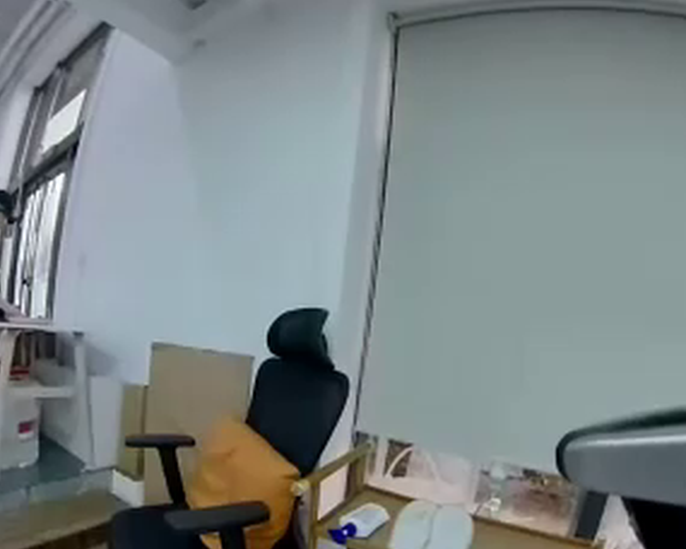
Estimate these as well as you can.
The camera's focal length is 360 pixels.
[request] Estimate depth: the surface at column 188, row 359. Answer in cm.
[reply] 147.6 centimeters
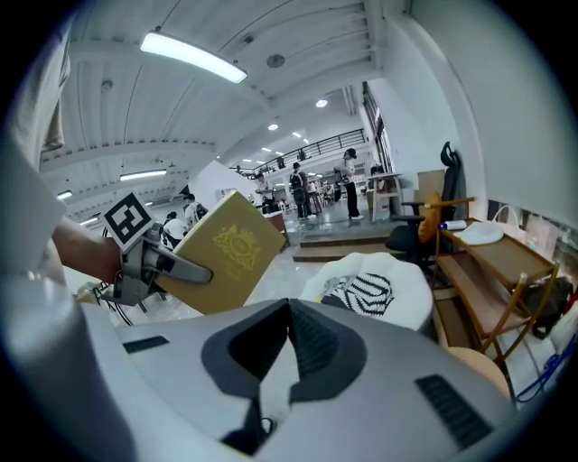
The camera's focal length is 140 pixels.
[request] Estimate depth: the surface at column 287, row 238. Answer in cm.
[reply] 288.4 centimeters
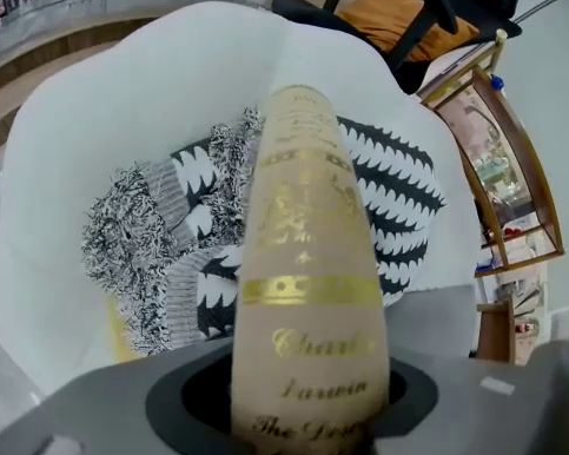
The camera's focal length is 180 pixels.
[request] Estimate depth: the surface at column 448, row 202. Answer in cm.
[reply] 31.3 centimeters
